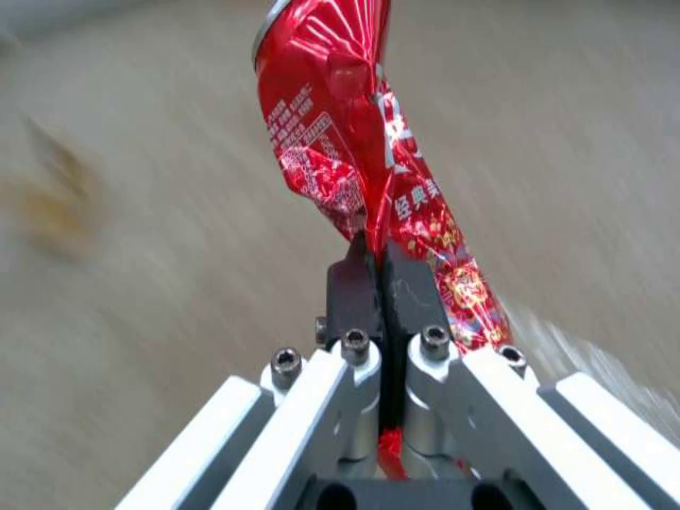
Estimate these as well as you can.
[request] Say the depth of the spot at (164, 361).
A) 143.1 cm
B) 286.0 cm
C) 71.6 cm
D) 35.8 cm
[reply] D) 35.8 cm
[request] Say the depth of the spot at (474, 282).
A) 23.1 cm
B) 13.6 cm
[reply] B) 13.6 cm
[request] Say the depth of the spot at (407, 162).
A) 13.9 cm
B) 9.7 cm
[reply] A) 13.9 cm
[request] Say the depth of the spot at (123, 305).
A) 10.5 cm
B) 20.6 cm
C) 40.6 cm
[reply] C) 40.6 cm
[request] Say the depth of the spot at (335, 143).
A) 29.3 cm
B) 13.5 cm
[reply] B) 13.5 cm
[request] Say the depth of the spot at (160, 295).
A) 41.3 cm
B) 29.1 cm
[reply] A) 41.3 cm
